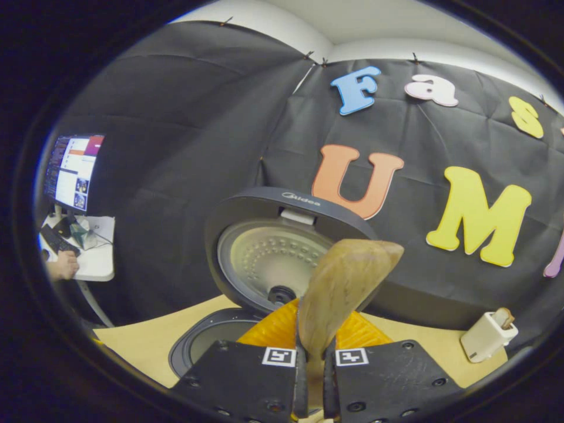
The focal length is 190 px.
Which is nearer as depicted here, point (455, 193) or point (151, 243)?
point (455, 193)

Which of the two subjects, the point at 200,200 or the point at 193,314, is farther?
the point at 200,200

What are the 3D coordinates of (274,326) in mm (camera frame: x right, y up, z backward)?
(-7, -72, -91)

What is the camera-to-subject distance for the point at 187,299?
35.21 inches

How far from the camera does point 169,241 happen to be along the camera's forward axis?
83.3 cm

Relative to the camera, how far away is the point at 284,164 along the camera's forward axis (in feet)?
2.926

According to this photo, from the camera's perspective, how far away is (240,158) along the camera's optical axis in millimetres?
921

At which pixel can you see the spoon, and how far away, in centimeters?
(343, 285), 6.9 centimeters

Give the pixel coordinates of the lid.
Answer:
[272,258]

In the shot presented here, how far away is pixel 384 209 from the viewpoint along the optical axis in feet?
2.004

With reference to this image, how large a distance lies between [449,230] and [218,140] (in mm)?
1036

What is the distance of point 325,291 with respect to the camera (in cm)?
7.2

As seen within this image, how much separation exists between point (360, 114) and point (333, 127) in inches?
5.87

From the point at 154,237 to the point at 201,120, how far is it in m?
0.659

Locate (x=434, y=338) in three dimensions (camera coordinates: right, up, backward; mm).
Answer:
(490, -476, -349)

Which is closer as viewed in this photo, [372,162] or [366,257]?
[366,257]

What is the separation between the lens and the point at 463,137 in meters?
0.428

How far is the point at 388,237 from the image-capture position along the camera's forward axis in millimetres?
580

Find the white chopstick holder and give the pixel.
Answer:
[487, 336]

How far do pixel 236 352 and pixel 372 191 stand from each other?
0.707 metres
